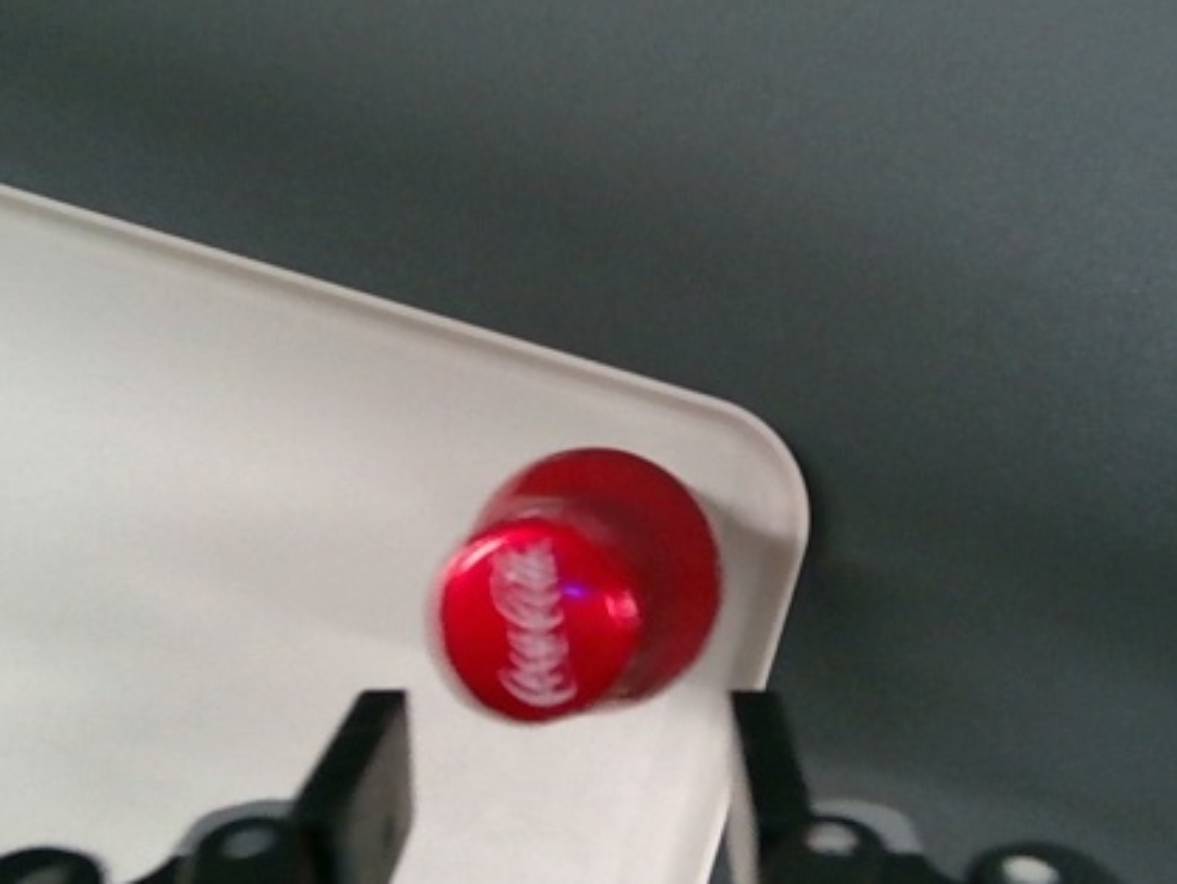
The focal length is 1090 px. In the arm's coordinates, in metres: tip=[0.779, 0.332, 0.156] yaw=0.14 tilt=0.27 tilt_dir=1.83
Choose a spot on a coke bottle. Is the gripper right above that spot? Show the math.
Coke bottle: pixel (575, 615)
Where the gripper would land: (612, 629)
Error right in the image: about 0.005 m, ignoring height (the point only appears left of the landing spot because of the viewpoint)
Error up in the image: about 0.020 m
Image right, in the arm's axes = (cos(yaw), sin(yaw)) = (cos(0.14), sin(0.14)) = (0.990, 0.140)
Image up, in the arm's axes = (-sin(yaw), cos(yaw)) = (-0.140, 0.990)
Move = error right * image right + error up * image up = 0.005 * (0.990, 0.140) + 0.020 * (-0.140, 0.990) = (0.002, 0.021) m
Goal = tip + move = (0.779, 0.332) + (0.002, 0.021) = (0.781, 0.353) m
Distance to move = sqrt(0.002^2 + 0.021^2) = 0.021 m
Lined up (within 0.02 m)? 0.021 >= 0.02, so no
